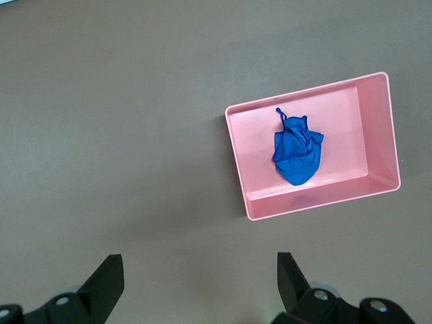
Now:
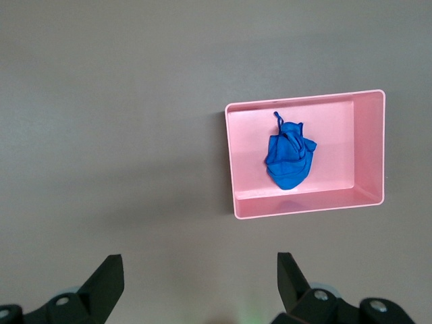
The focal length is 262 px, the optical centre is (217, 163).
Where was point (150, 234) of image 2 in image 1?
[167, 244]
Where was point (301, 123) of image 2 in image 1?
[305, 117]
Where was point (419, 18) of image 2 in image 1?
out of view
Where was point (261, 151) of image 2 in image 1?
[268, 149]
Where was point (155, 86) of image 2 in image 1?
[155, 97]
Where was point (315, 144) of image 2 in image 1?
[322, 136]
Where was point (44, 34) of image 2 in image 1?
[43, 62]
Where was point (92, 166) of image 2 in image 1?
[103, 183]
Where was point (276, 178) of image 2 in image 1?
[286, 175]
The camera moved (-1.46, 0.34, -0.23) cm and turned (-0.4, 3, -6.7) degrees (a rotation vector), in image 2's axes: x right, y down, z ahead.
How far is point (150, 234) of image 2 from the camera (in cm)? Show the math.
Same point in image 1: (167, 244)
Lens distortion: small
Without the rotation = (167, 244) rotated by (0.4, -3, 6.7) degrees = (144, 236)
Shift in x = 144 - 150 = -6 px, too small to triangulate
Estimated depth ≈ 66.0 cm
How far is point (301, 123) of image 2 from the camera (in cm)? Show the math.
Same point in image 1: (305, 117)
Lens distortion: small
Without the rotation = (305, 117) rotated by (0.4, -3, 6.7) degrees = (295, 126)
Shift in x = 295 - 301 = -6 px, too small to triangulate
Estimated depth ≈ 60.4 cm
